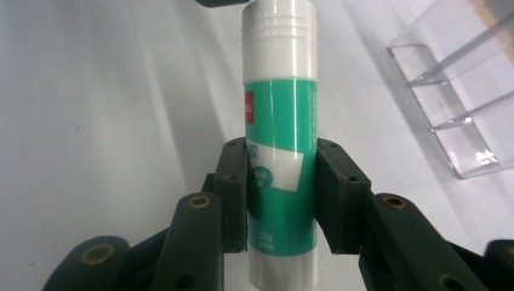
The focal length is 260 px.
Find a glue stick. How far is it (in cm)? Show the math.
Location: (279, 21)
Edge pixels: (248, 145), (316, 145)
Span in the image = 316 − 248 = 68 px
True span ≈ 2.0 cm
Depth = focal length × true span / span in the image = 260 × 2.0 / 68 = 7.6 cm
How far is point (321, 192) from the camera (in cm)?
7.8
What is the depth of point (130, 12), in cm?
16.0
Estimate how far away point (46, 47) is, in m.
0.136
